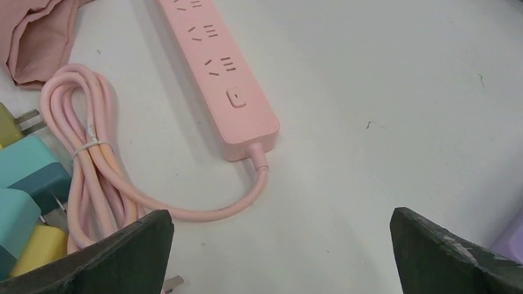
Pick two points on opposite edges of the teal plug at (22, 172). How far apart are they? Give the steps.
Real size ≈ 5.1 cm
Edges: (3, 148), (53, 209)
Size in the image = √((53 − 3)² + (209 − 148)²) = 79 px
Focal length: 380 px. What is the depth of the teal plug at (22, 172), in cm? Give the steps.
Distance = focal length × real size / size in the image = 380 × 5.1 / 79 = 24.5 cm
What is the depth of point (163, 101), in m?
0.311
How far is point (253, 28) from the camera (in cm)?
37.0
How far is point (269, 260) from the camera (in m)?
0.251
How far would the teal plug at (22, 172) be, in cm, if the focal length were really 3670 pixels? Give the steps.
Distance = focal length × real size / size in the image = 3670 × 5.1 / 79 = 236.9 cm
